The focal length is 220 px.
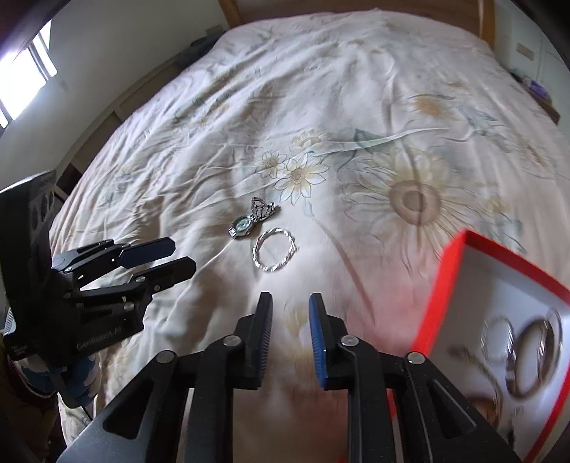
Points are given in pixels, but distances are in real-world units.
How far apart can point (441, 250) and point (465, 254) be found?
0.077ft

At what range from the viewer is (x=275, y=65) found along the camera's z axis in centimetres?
42.6

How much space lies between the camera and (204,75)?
55.1 centimetres

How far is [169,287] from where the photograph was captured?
14.3 cm

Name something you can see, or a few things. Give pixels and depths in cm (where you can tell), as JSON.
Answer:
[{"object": "silver wristwatch", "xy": [249, 217], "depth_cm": 21.3}, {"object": "twisted silver bangle", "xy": [274, 254]}, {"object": "window", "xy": [25, 74]}, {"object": "nightstand", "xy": [552, 112]}, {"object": "red box", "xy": [445, 281], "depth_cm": 10.8}]

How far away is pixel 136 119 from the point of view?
556 mm

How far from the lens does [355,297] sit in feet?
0.486

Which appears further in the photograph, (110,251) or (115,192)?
(115,192)

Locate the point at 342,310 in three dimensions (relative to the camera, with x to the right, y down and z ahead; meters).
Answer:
(0.037, 0.047, 0.146)

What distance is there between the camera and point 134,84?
36.56 inches

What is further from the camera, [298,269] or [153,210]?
[153,210]

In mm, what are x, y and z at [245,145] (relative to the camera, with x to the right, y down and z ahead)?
(-56, -124, 256)

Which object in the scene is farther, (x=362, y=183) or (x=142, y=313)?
(x=362, y=183)

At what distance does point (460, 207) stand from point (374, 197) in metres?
0.086

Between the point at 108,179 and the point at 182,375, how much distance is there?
1.736 feet

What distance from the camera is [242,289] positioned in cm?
18.3

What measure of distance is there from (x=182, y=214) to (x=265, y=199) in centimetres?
9.9

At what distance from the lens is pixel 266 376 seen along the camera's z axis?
0.141 meters
